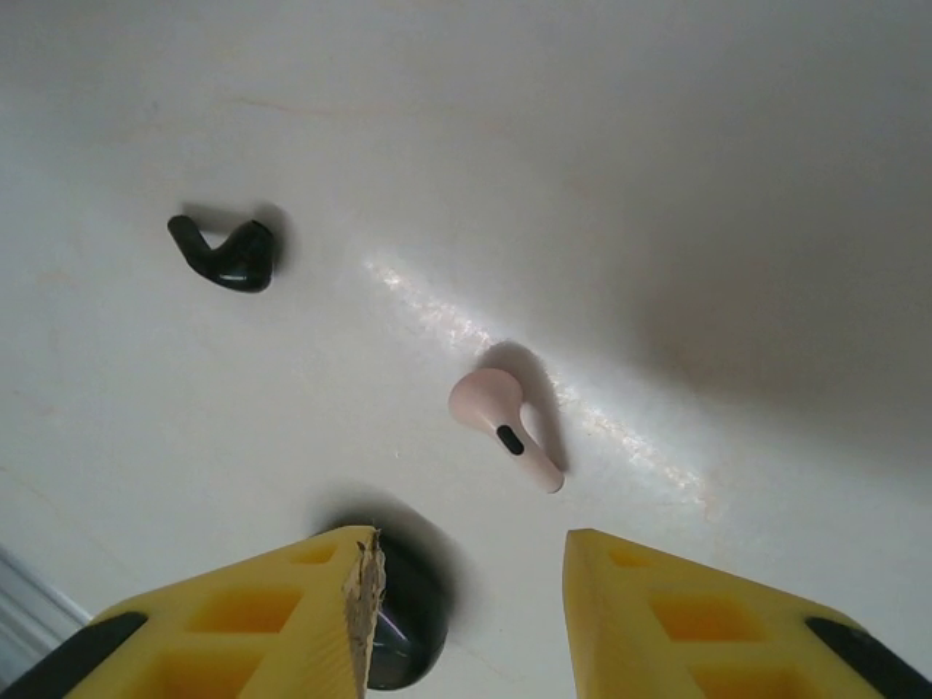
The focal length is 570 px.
Suppose the pale pink earbud at (487, 399) and the black earbud at (238, 265) swapped spots. In the image, which side of the black earbud at (238, 265) would the pale pink earbud at (487, 399) then be on: left or right? left
When pixel columns are numbered from the right, which object has the smaller column index, the pale pink earbud at (487, 399) or the black earbud at (238, 265)? the pale pink earbud
